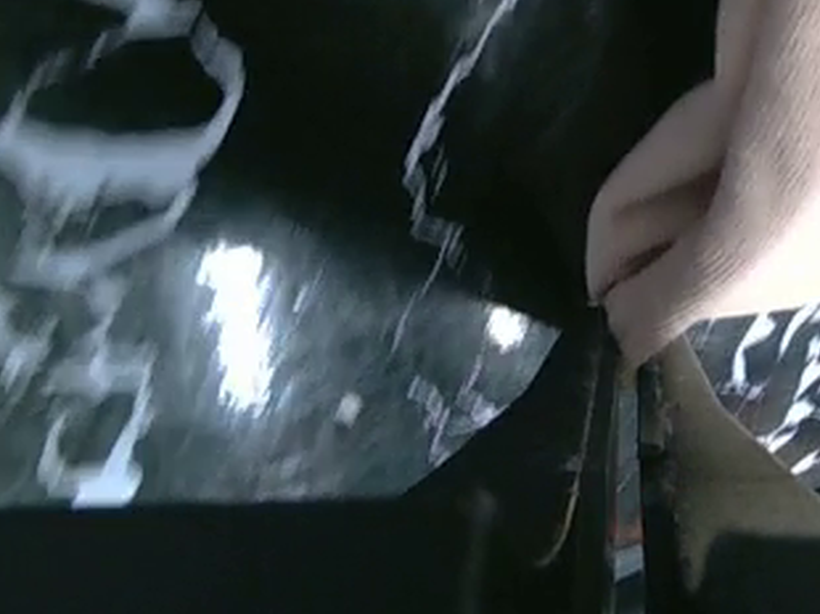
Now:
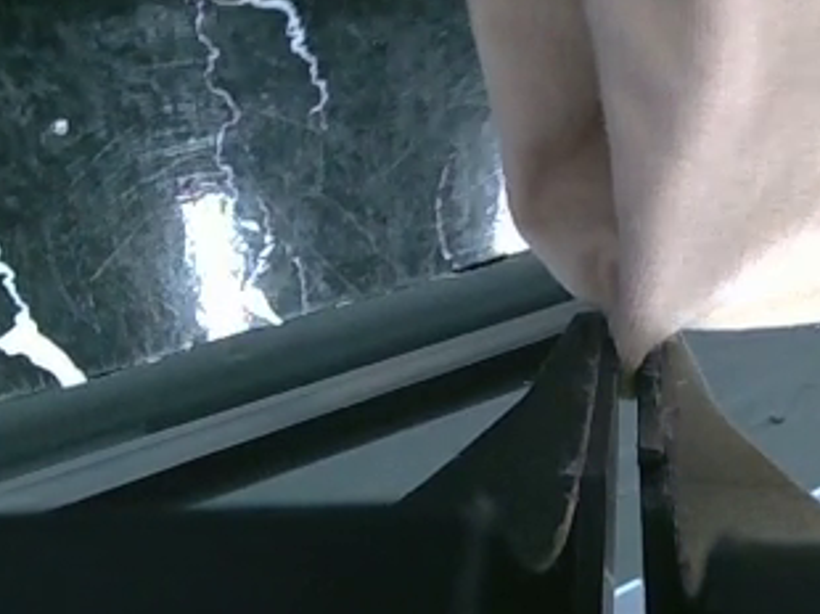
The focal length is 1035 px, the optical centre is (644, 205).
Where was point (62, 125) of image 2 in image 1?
hidden
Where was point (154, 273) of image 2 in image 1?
hidden
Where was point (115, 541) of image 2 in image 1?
on the gripper
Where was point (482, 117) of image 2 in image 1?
hidden
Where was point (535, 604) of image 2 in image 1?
on the gripper
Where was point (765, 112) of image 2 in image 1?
out of view
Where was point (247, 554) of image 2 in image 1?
on the gripper
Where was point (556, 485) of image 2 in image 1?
on the gripper
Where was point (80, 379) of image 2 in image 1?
out of view
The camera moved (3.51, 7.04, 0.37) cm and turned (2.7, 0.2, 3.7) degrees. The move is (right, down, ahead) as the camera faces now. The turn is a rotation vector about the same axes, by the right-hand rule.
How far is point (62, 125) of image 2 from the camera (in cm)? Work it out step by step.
In image 1: hidden, so can't triangulate
Depth by eye ≈ 14.6 cm
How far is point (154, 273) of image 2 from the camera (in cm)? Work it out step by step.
In image 1: hidden, so can't triangulate
Depth by eye ≈ 17.0 cm
